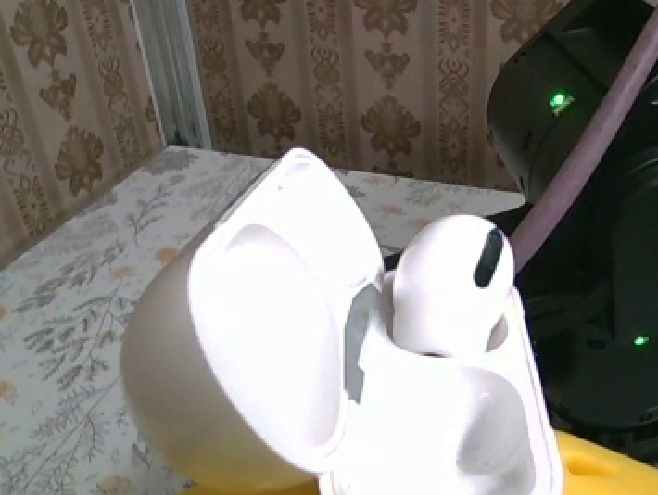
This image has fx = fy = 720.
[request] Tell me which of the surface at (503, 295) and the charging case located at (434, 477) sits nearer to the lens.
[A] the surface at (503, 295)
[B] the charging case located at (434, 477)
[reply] [B] the charging case located at (434, 477)
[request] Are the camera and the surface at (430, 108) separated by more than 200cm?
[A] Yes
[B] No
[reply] [B] No
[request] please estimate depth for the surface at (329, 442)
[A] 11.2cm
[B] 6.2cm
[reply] [B] 6.2cm
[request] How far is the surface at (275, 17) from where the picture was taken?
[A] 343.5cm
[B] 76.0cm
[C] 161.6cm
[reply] [B] 76.0cm
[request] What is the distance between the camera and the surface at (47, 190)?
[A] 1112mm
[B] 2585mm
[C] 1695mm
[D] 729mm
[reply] [D] 729mm
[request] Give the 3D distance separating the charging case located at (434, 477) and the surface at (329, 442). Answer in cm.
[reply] 1.1cm
